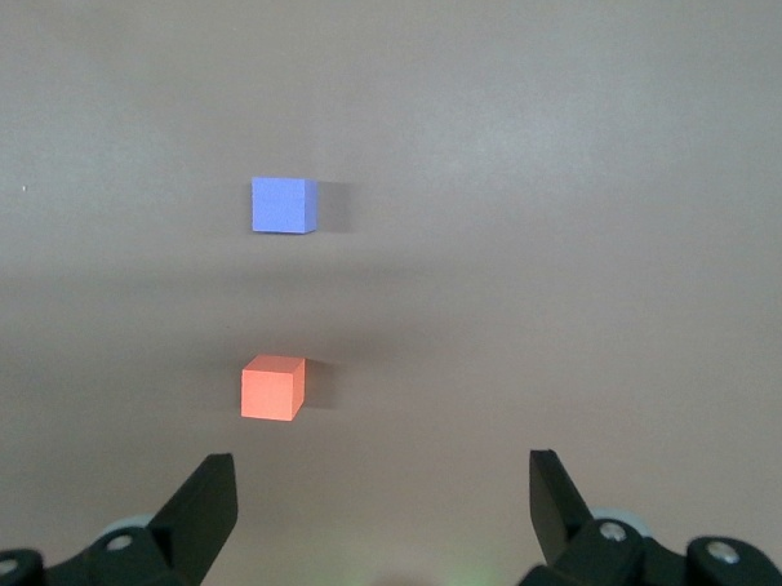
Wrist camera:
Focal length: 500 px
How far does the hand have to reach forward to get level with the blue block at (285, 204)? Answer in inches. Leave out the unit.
15.9
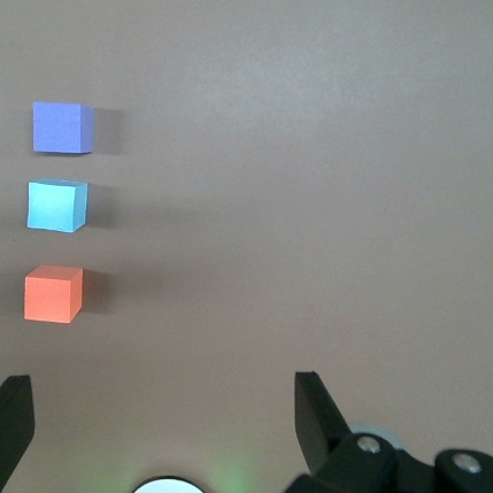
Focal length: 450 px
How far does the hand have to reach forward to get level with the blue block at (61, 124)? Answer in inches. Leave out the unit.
15.7
